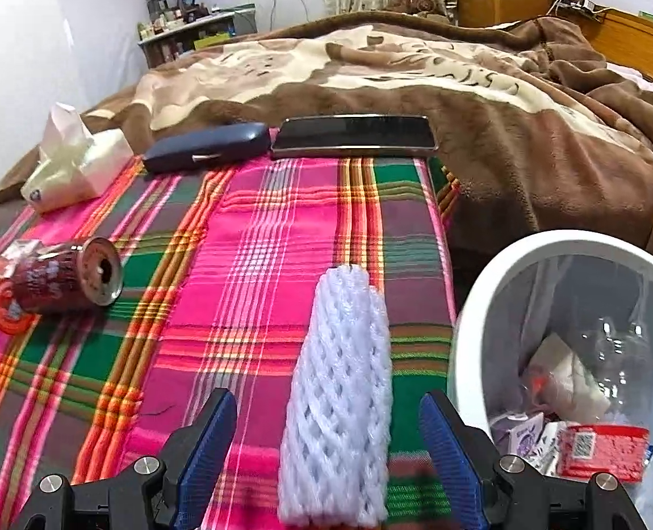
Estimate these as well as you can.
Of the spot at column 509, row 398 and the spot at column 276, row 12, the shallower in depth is the spot at column 509, row 398.
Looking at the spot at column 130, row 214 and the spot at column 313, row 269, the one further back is the spot at column 130, row 214.
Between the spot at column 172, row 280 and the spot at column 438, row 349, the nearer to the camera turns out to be the spot at column 438, row 349.
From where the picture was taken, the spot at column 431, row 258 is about 20.6cm away.
